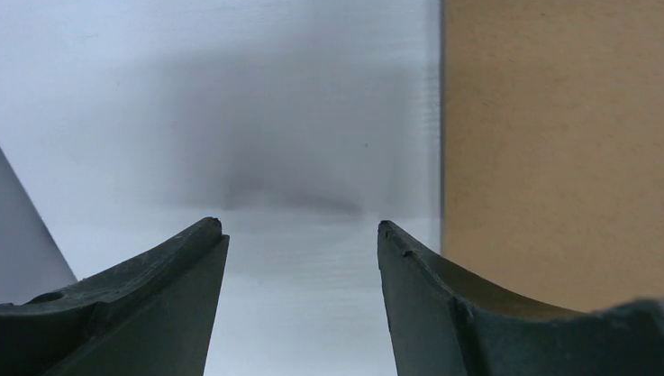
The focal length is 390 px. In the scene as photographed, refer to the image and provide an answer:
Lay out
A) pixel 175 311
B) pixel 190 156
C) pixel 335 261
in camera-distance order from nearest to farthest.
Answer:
1. pixel 175 311
2. pixel 190 156
3. pixel 335 261

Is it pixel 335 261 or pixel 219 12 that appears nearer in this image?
pixel 219 12

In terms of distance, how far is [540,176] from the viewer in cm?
14.7

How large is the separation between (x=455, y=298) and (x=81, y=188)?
0.494 ft

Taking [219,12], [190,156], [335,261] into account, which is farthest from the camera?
[335,261]

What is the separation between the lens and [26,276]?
184 mm

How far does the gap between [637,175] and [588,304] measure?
6.8 centimetres

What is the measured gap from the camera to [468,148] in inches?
5.57

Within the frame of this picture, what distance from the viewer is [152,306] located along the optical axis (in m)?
0.083

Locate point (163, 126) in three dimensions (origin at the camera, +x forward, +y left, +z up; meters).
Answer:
(0.139, 0.062, 0.022)

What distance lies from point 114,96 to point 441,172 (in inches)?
4.77

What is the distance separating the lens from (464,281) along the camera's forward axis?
3.45 inches

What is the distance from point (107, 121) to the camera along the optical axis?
138mm

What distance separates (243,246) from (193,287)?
2.37 inches

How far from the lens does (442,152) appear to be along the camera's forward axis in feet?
0.467

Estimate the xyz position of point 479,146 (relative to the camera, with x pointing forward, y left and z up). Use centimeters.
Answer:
(14.1, -5.2, 1.5)

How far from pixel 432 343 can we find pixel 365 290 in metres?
0.102

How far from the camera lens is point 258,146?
5.62 inches

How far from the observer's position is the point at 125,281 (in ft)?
0.271

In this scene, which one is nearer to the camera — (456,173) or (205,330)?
(205,330)

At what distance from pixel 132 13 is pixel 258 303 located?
13.4cm

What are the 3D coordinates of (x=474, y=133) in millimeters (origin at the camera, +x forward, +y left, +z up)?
(138, -50, 19)

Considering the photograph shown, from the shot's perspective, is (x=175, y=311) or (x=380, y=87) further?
(x=380, y=87)
